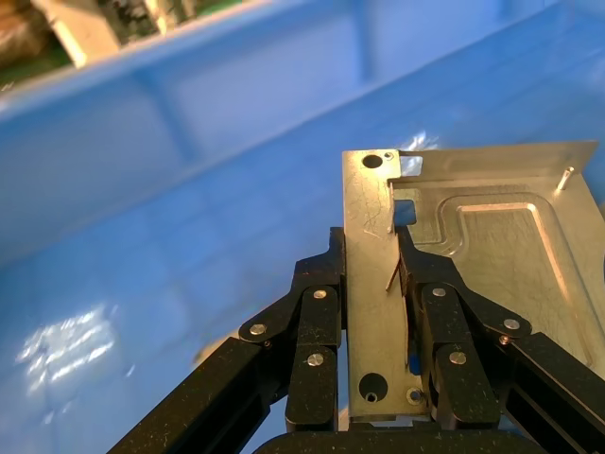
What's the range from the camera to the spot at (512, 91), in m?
0.329

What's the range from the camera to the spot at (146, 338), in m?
0.243

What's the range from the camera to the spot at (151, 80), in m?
0.279

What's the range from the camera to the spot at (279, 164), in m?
0.325

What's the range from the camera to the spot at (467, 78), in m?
0.354

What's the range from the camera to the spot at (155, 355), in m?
0.234

